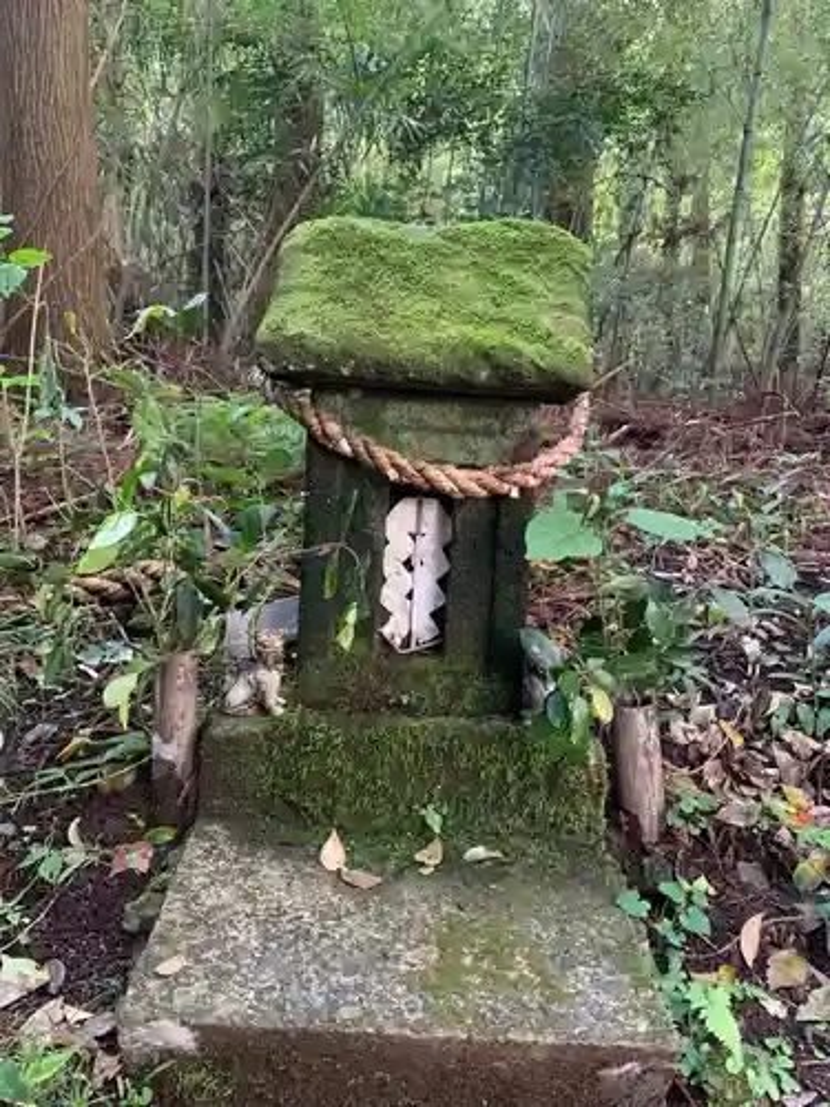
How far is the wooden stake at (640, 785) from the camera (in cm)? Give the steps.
Opposite edges: (635, 706), (646, 849)
True size ≈ 30.0 cm
Apparent size = √((646 − 635)² + (849 − 706)²) = 143 px
Focal length ≈ 1110 px
Depth = focal length × true size ÷ apparent size = 1110 × 30.0 ÷ 143 = 232.9 cm
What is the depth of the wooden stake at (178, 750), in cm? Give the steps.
Opposite edges: (179, 651), (169, 825)
True size ≈ 34.8 cm
Apparent size = √((179 − 169)² + (825 − 651)²) = 174 px
Depth = focal length × true size ÷ apparent size = 1110 × 34.8 ÷ 174 = 222.0 cm
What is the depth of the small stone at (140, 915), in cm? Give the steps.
Opposite edges: (150, 890), (131, 934)
True size ≈ 8.9 cm
Apparent size = √((150 − 131)² + (934 − 890)²) = 48 px
Depth = focal length × true size ÷ apparent size = 1110 × 8.9 ÷ 48 = 205.8 cm
